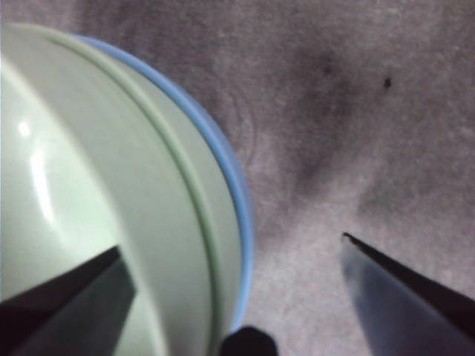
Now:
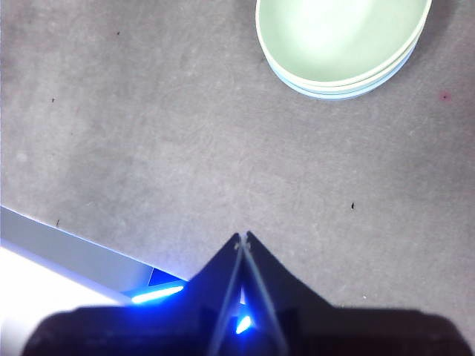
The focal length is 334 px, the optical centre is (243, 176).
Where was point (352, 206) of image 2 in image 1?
out of view
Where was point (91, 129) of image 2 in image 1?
out of view
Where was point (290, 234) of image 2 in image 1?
out of view
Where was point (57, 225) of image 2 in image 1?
out of view
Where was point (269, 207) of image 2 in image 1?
out of view
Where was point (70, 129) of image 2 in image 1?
out of view
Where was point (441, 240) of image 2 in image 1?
out of view
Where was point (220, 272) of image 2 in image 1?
on the gripper
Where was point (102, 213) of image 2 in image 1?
out of view
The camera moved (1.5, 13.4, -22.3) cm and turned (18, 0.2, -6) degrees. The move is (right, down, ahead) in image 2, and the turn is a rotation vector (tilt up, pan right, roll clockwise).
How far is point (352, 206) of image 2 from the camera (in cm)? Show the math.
Match in image 1: out of view, so can't triangulate
Depth ≈ 33.1 cm
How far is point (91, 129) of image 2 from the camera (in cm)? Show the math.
Match in image 1: out of view, so can't triangulate
Depth ≈ 41.7 cm
